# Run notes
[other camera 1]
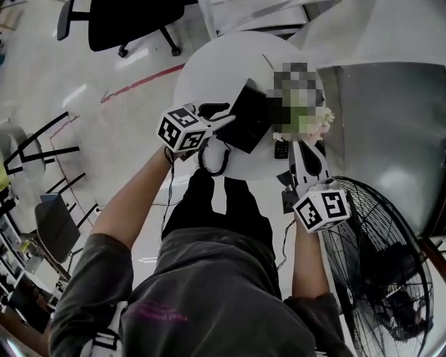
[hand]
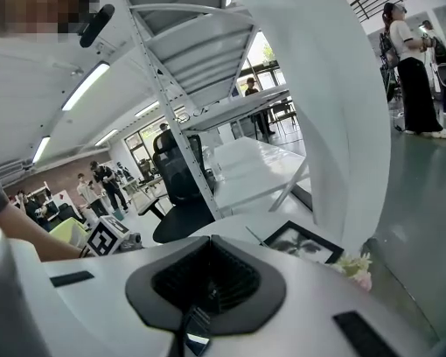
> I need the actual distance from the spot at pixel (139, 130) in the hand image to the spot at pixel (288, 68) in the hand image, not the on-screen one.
About 4.81 m
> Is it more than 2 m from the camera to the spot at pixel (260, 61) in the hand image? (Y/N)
Y
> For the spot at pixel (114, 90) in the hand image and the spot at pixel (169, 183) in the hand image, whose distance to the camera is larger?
The spot at pixel (114, 90) in the hand image
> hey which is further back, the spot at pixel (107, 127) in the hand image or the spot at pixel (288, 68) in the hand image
The spot at pixel (107, 127) in the hand image
